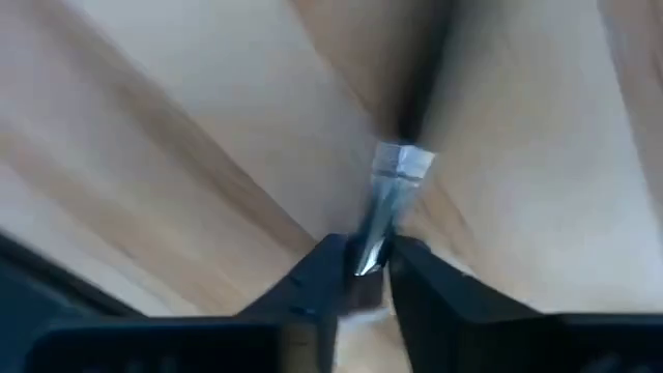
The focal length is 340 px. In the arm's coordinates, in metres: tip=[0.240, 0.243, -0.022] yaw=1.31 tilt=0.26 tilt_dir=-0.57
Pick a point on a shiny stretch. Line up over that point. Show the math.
Shiny stretch: at (370, 237)
Spot straight below the gripper: (371, 245)
Error right in the picture ≈ -0.001 m
Error up in the picture ≈ 0.017 m
Picture right, in the arm's axes = (cos(yaw), sin(yaw)) = (cos(1.31), sin(1.31)) = (0.258, 0.966)
Picture up, in the arm's axes = (-sin(yaw), cos(yaw)) = (-0.966, 0.258)
Move = error right × picture right + error up × picture up = -0.001 × (0.258, 0.966) + 0.017 × (-0.966, 0.258) = (-0.017, 0.003) m
Goal = tip + move = (0.240, 0.243) + (-0.017, 0.003) = (0.223, 0.246) m
Distance to move = √((-0.017)² + 0.003²) = 0.017 m
Lined up before the move (within 0.02 m)? 0.017 < 0.02, so yes
